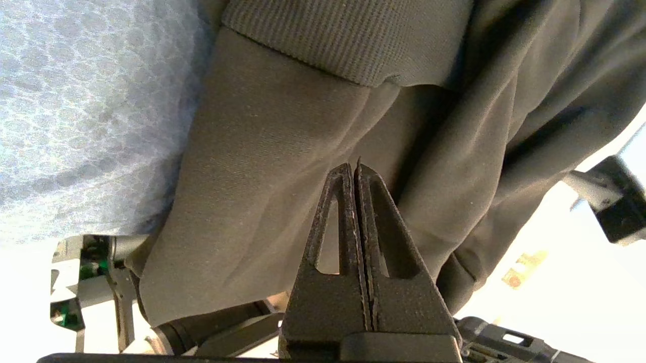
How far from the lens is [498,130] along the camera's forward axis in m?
0.186

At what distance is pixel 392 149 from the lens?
0.201 metres

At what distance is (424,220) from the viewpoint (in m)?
0.214

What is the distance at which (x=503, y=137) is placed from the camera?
0.188 metres

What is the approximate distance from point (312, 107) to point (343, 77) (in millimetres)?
17

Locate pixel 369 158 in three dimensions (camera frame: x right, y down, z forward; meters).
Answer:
(0.027, -0.017, 0.197)

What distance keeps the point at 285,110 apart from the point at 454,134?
0.313 ft

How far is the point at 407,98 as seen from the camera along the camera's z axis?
186 millimetres

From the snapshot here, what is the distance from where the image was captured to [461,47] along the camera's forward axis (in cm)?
16.4

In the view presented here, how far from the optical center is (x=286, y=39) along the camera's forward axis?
118 millimetres

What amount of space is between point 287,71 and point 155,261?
0.394 ft

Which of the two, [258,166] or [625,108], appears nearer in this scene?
[258,166]

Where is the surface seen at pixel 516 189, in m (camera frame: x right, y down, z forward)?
(0.164, 0.003, 0.280)

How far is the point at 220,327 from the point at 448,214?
333 mm

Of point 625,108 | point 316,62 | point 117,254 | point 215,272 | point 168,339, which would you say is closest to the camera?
point 316,62

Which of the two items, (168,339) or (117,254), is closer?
(168,339)

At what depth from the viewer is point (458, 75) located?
0.175 metres
